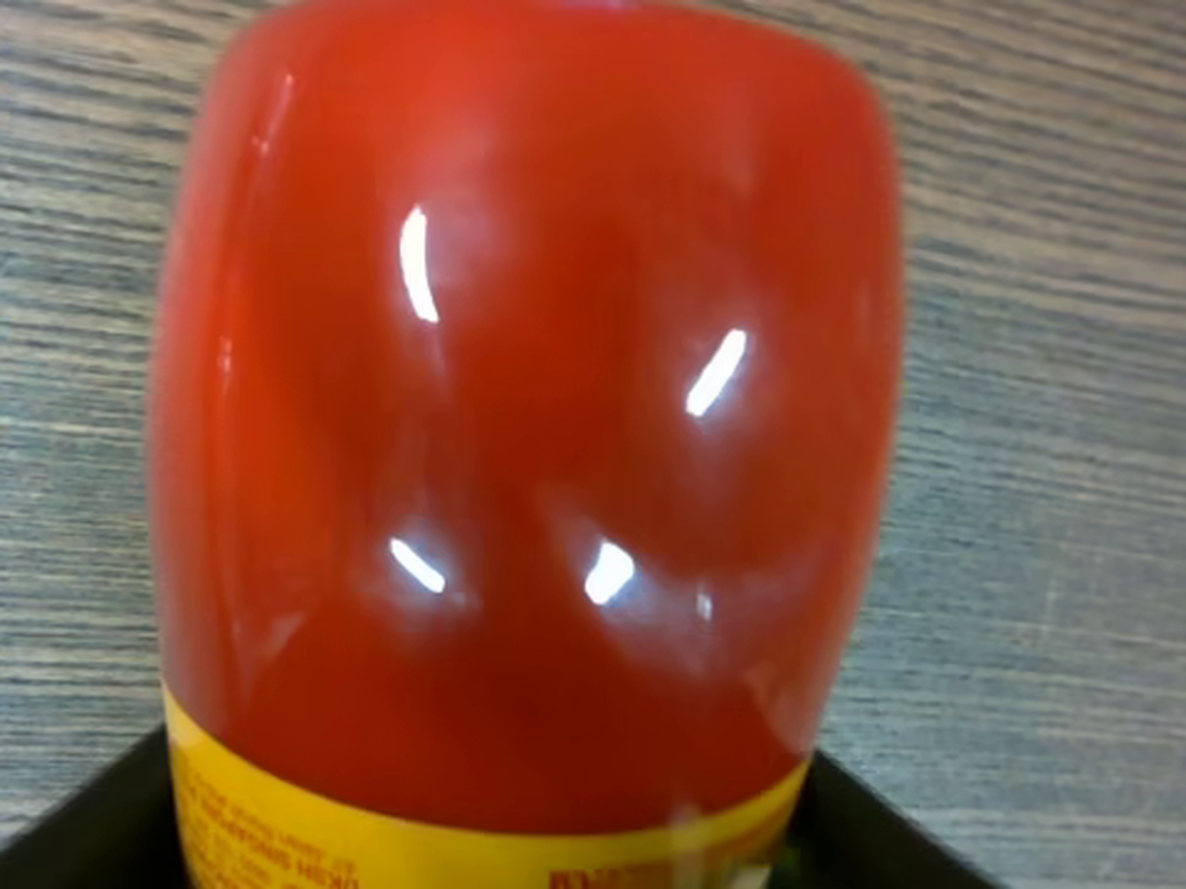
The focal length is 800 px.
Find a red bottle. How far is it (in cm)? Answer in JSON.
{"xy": [529, 334], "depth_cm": 8.9}
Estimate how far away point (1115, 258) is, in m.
0.128
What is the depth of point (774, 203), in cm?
10.9
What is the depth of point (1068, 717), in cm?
13.7
